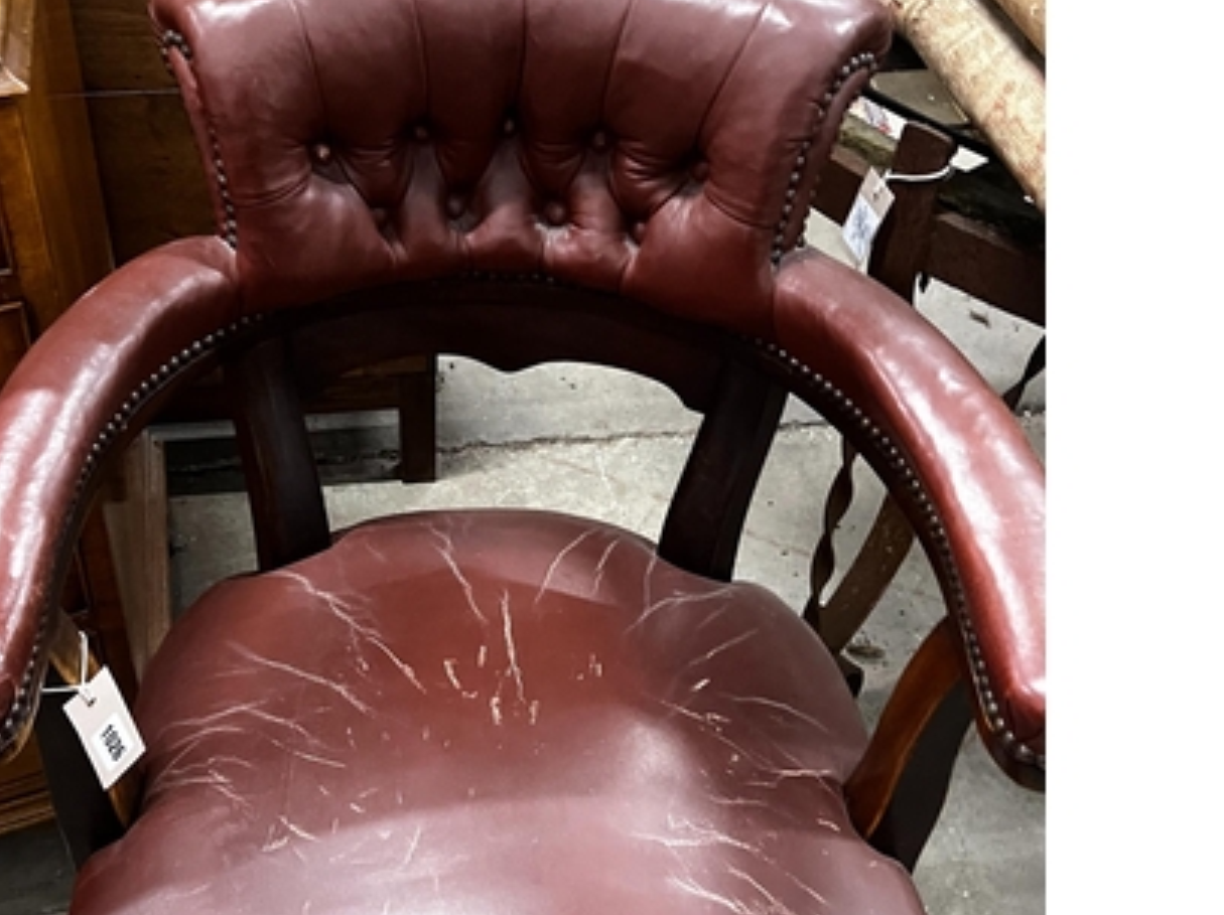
Question: Tell which is farther away: pixel (128, 64) or the white paper lot tag near (104, 726).
Answer: pixel (128, 64)

Question: How far away does pixel (346, 856) sit from the point where this was shot? (Unit: m)
Answer: 1.33

Question: What's the camera depth reading for the leather seat cushion near (497, 892)? (Unit: m)
Answer: 1.31

Question: Can you measure the white paper lot tag near (104, 726) to the leather seat cushion near (497, 892)? (Unit: m)
Answer: 0.26

Question: how far away is the tufted leather backrest near (515, 101) from the camera in this shot
(Unit: m)
Answer: 1.47

Question: What distance is there between the tufted leather backrest near (515, 101) and pixel (128, 64)? (Unit: m)
Answer: 0.55

Question: What's the depth of pixel (711, 388) in this frame? (Unit: m)
Answer: 1.52

Question: Give me the range from the camera to pixel (222, 853). (Unit: m)
Answer: 1.34

